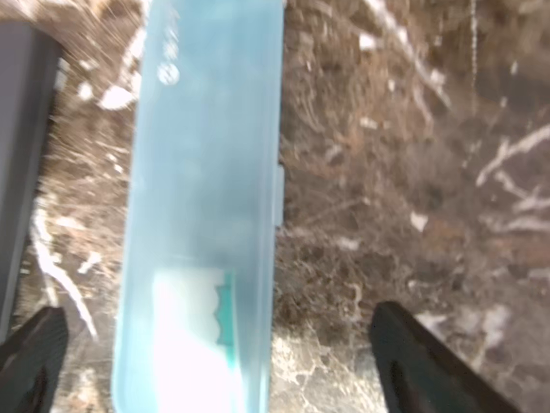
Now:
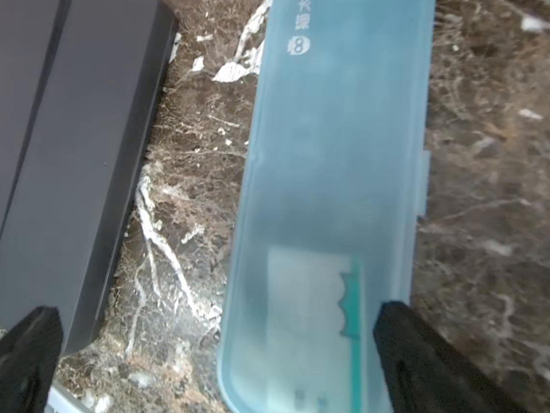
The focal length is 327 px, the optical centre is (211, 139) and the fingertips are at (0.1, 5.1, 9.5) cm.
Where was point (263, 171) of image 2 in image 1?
[144, 197]
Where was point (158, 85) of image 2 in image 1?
[44, 114]
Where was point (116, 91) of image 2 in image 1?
out of view
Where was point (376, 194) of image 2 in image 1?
[241, 209]
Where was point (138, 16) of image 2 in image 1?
[12, 48]
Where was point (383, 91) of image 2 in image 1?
[243, 113]
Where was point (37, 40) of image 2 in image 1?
out of view
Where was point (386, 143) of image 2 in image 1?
[248, 161]
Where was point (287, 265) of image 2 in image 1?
[169, 284]
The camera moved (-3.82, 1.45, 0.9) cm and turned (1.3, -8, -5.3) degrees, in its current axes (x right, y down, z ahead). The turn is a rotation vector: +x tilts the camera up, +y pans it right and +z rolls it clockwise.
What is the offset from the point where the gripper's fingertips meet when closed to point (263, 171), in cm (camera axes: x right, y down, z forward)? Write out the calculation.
In image 1: (144, 197)
Lens distortion: small
With the camera's turn undone = (144, 197) rotated by (-1.3, 8, 5.3) degrees = (185, 199)
Parallax in x = 185 − 263 = -78 px
Pixels from centre = 185 − 211 = -26 px
Depth = (focal length × move right − pixels from centre × move ahead) ÷ parallax = (327 × (-3.82) − (-26) × 0.9) ÷ (-78) = (-1249.14 − (-23.4)) ÷ (-78) = -1225.74 ÷ (-78) = 15.7 cm
Right of the camera = (x − centre x) × depth ÷ focal length = (263 − 211) × 15.7 ÷ 327 = 2.5 cm
Down from the camera = (y − centre y) × depth ÷ focal length = (171 − 139) × 15.7 ÷ 327 = 1.5 cm
Offset = (right, down, depth) − fingertips = (2.5, 1.5, 15.7) − (0.1, 5.1, 9.5) = (2.4, -3.6, 6.2) cm
Between the fingers? no
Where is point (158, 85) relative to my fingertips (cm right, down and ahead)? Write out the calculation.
In image 1: (44, 114)
Lens distortion: small
With the camera's turn undone = (44, 114) rotated by (-1.3, 8, 5.3) degrees = (101, 110)
Parallax in x = 101 − 158 = -57 px
Pixels from centre = 101 − 211 = -110 px
Depth = (focal length × move right − pixels from centre × move ahead) ÷ parallax = (327 × (-3.82) − (-110) × 0.9) ÷ (-57) = (-1249.14 − (-99)) ÷ (-57) = -1150.14 ÷ (-57) = 20.2 cm
Right of the camera ≈ -3.3 cm
Down from the camera ≈ -3.1 cm
Offset = (right, down, depth) − fingertips = (-3.3, -3.1, 20.2) − (0.1, 5.1, 9.5) = (-3.4, -8.2, 10.7) cm
Between the fingers? no
